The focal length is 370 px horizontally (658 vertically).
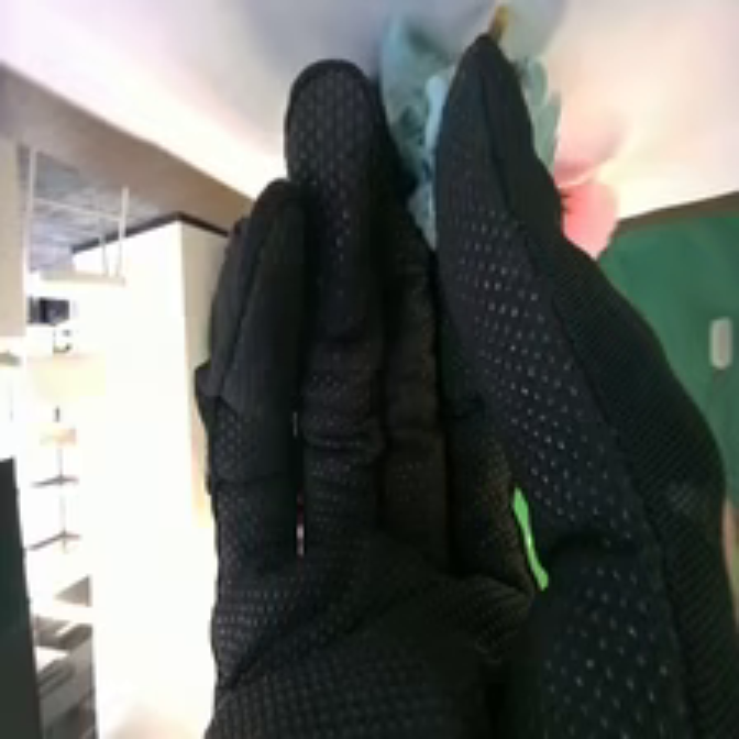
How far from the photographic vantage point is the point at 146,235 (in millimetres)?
2721

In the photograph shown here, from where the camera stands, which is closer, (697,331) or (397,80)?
(397,80)

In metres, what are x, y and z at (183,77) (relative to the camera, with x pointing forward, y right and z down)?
(0.107, -0.055, -0.047)

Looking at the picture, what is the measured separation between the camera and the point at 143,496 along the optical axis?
2.737 m

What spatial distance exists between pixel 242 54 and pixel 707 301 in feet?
2.439

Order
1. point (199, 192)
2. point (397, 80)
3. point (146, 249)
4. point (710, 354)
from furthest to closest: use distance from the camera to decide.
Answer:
point (146, 249) > point (710, 354) > point (199, 192) > point (397, 80)

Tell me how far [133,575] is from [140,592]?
3.50 inches

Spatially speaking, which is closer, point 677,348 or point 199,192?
point 199,192

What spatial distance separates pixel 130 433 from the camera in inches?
108.90

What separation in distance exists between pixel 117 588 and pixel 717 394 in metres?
3.464

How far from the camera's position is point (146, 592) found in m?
2.731

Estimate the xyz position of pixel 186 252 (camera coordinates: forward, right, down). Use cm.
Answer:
(265.6, -133.7, -46.2)

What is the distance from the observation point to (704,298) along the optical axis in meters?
0.586

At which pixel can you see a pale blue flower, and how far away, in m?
(414, 84), 0.096 m

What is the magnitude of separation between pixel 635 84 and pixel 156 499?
3.138 metres

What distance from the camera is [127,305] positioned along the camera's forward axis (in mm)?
2762

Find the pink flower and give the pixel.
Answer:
(588, 206)

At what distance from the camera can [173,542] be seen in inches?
105.08

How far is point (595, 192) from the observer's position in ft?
0.522
